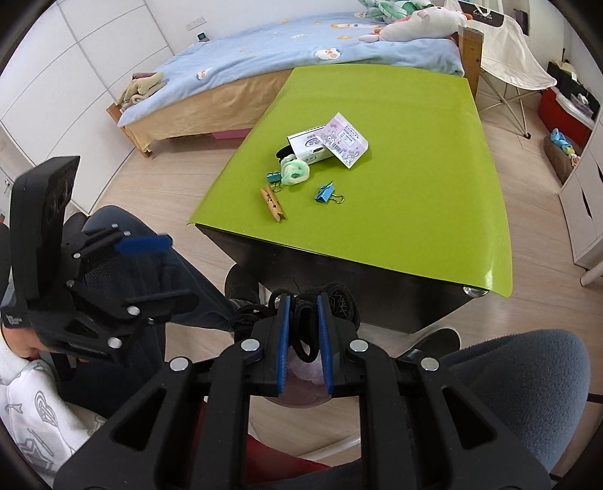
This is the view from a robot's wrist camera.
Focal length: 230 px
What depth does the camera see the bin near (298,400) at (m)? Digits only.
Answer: 0.357
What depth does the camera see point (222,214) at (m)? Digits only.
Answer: 0.319
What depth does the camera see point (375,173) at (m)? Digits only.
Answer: 0.289
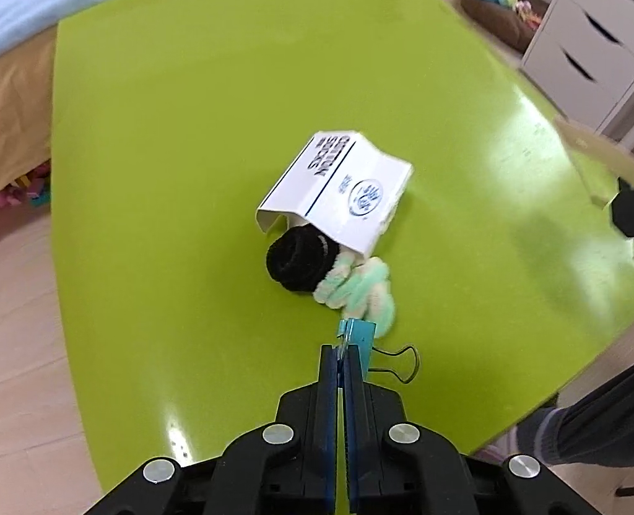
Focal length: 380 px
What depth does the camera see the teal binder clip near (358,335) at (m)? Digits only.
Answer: 0.130
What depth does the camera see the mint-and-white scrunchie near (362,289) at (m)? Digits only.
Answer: 0.178
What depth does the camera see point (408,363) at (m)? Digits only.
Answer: 0.192
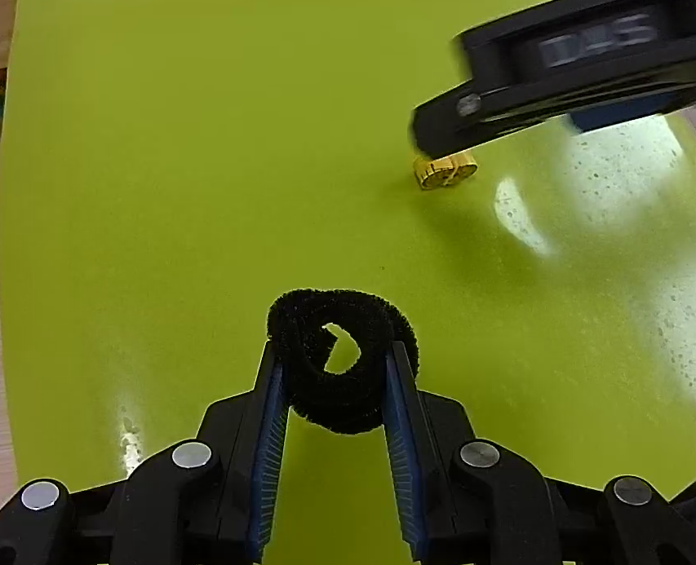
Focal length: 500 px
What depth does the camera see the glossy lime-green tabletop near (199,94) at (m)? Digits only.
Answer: 0.229
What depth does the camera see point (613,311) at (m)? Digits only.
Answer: 0.230
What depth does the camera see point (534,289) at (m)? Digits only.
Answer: 0.225
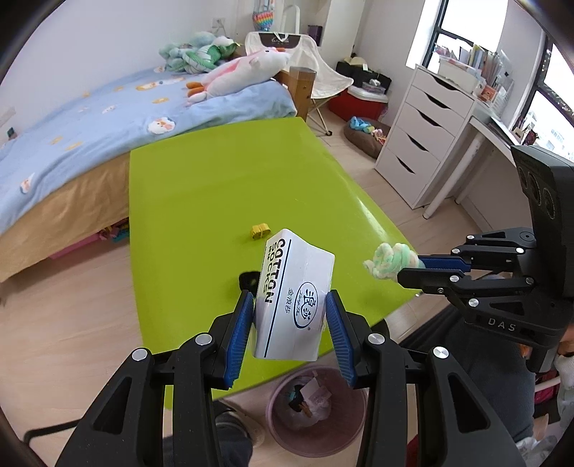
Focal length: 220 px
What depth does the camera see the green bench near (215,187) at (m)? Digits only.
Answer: 0.387
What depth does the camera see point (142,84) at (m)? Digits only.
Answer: 0.763
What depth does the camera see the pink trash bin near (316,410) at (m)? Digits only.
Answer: 0.473
